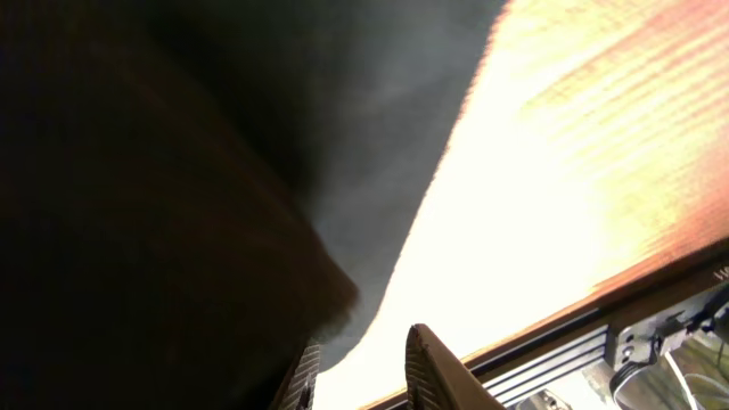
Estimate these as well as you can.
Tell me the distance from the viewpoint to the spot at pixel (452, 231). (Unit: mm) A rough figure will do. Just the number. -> 191
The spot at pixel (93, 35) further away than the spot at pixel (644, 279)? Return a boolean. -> false
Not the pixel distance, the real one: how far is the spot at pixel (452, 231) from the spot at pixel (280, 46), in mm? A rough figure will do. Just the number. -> 123
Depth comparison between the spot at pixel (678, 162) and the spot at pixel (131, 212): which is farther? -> spot at pixel (678, 162)
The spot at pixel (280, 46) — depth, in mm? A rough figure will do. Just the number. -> 111
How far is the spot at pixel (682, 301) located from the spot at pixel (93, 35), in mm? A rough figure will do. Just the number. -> 358
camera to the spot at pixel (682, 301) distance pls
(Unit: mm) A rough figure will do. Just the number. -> 261
